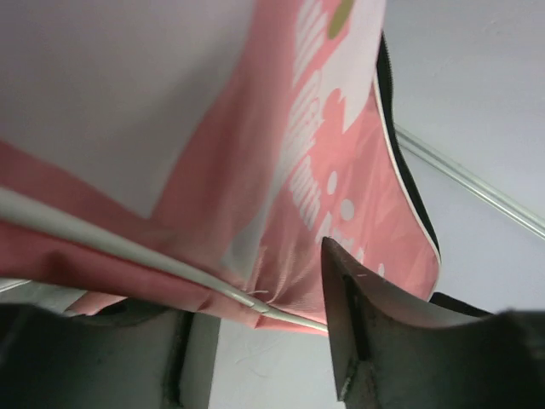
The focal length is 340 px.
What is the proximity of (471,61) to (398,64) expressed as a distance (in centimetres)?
11.7

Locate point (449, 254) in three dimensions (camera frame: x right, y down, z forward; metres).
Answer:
(0.391, 0.111, 0.755)

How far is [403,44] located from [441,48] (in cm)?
5.8

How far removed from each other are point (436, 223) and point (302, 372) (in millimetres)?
447

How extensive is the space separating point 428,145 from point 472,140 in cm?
11.4

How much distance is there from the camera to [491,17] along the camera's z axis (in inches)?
15.20

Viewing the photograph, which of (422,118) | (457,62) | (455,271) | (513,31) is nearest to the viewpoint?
(513,31)

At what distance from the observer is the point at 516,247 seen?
75.9 cm

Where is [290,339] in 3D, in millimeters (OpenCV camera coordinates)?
(29, 293, 727)

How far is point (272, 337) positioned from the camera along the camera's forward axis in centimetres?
72.9

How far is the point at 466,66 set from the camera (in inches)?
18.76

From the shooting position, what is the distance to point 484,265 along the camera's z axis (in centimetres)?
75.5

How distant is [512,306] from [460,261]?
6.15 inches

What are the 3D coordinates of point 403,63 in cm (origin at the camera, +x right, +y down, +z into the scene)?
(20.6, -23.3, 54.3)

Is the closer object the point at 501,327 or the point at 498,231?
the point at 501,327

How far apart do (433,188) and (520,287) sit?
30.0cm

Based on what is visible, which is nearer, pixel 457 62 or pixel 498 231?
pixel 457 62

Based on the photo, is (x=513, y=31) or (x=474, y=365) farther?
(x=513, y=31)

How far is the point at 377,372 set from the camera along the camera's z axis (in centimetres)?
6.5

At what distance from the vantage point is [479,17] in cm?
39.5

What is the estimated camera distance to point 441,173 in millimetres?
762

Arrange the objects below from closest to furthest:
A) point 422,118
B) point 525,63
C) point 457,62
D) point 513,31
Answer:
point 513,31, point 525,63, point 457,62, point 422,118

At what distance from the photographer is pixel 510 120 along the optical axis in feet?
1.742
